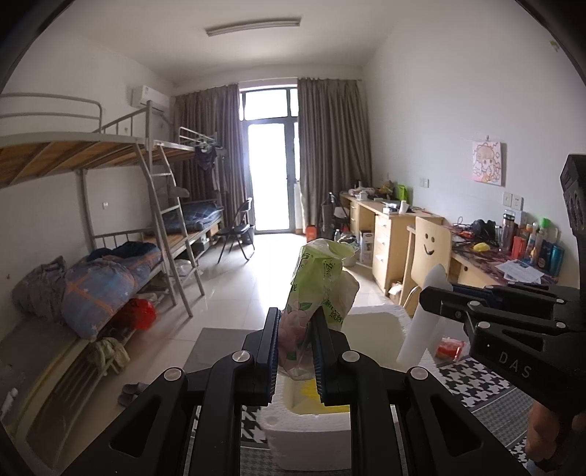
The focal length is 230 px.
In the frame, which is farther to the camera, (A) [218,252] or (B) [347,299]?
(A) [218,252]

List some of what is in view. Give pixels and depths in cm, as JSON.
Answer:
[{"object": "green plastic pack", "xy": [319, 289], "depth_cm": 11.2}]

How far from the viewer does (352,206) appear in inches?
111.93

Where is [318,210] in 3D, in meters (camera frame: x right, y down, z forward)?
(0.386, -0.731, 3.644)

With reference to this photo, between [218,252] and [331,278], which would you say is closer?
[331,278]

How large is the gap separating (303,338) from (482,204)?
1.762 meters

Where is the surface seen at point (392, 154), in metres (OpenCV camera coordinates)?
(1.297, -1.338, 2.577)

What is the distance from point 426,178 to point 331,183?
1851 mm

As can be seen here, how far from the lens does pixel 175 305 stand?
188.1 cm

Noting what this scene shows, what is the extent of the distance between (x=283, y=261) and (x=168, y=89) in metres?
3.648

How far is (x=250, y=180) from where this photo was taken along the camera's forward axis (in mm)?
3599

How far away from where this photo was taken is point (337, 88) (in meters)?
2.999

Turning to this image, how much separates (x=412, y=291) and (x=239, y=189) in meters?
3.045

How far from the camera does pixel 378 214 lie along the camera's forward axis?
192.2 cm

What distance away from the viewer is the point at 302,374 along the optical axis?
0.368 ft

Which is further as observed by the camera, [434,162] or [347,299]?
[434,162]

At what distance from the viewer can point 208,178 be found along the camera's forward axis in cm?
345.4

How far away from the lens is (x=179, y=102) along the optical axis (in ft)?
9.706
